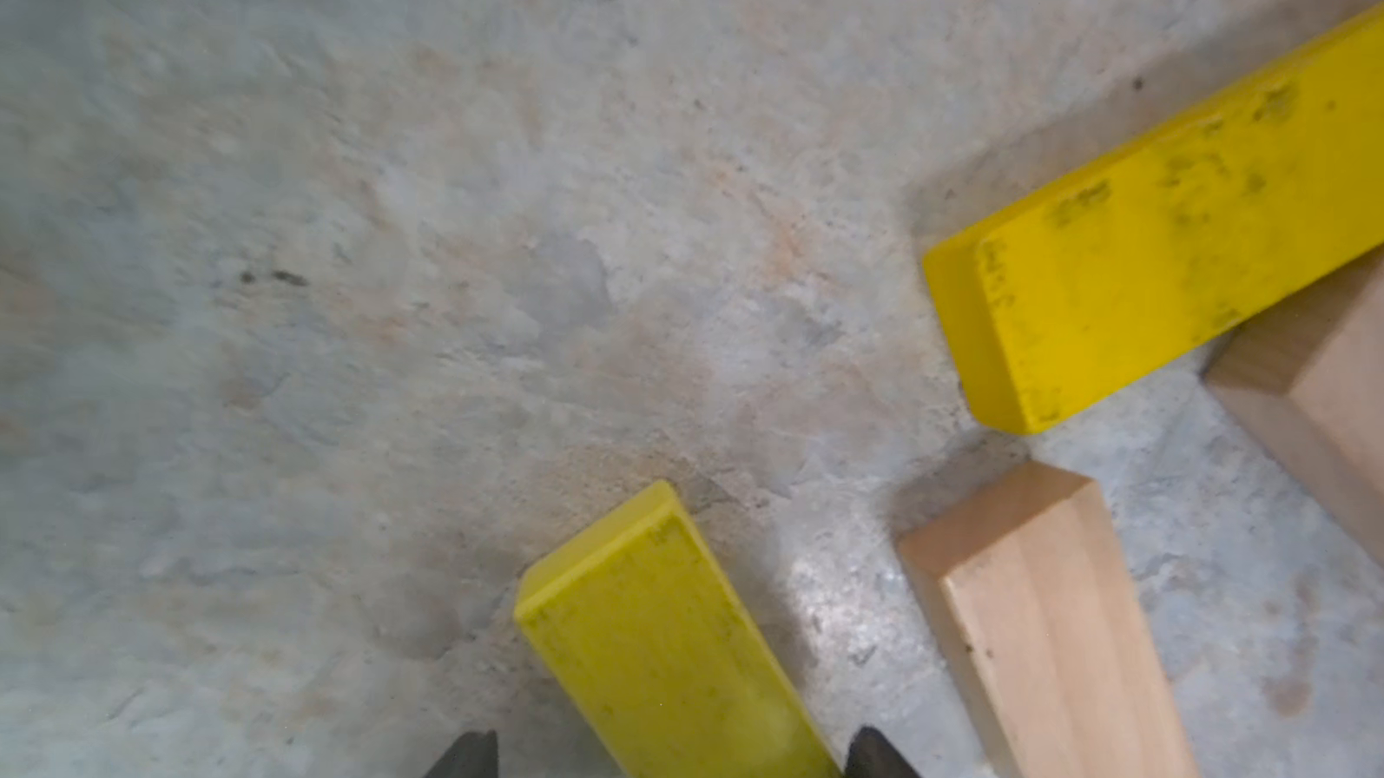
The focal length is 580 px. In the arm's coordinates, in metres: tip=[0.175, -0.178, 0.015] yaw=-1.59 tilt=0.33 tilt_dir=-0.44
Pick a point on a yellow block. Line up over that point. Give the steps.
Yellow block: at (1281, 178)
Going straight down, the gripper lands at: (671, 749)
Offset right in the picture ≈ 0.085 m
Offset up in the picture ≈ 0.083 m
Picture right, in the arm's axes = (cos(yaw), sin(yaw)) = (cos(-1.59), sin(-1.59)) = (-0.019, -1.000)
Picture up, in the arm's axes = (-sin(yaw), cos(yaw)) = (1.000, -0.019)
Move = offset right · picture right + offset up · picture up = 0.085 · (-0.019, -1.000) + 0.083 · (1.000, -0.019) = (0.081, -0.087) m
Goal = tip + move = (0.175, -0.178) + (0.081, -0.087) = (0.256, -0.265) m
Length of the move = √(0.081² + (-0.087)²) = 0.119 m
Already lined up (within 0.02 m)? 0.119 ≥ 0.02, so no
